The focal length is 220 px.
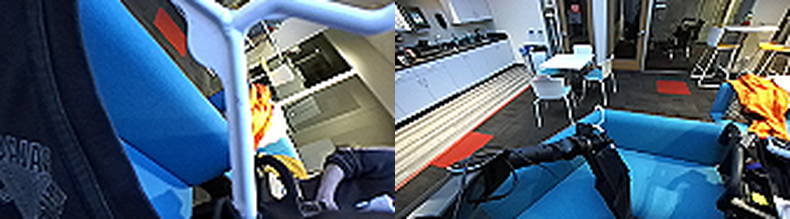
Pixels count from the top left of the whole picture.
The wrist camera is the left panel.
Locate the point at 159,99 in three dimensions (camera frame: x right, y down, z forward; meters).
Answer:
(-0.131, -0.034, 0.758)

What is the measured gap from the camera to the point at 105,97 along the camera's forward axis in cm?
72.5

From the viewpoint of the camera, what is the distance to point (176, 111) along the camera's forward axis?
2.616ft

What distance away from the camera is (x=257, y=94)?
176.3cm

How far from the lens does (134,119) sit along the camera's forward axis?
2.599ft

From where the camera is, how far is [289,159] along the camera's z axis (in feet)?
6.505

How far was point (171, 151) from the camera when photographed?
91.1cm

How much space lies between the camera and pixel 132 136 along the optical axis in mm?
838

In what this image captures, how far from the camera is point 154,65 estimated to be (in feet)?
2.292

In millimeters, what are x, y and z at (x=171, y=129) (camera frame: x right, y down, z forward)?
(-99, 75, 840)

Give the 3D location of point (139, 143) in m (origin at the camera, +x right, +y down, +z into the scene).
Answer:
(-0.228, 0.136, 0.865)

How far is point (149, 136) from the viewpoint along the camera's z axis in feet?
2.782
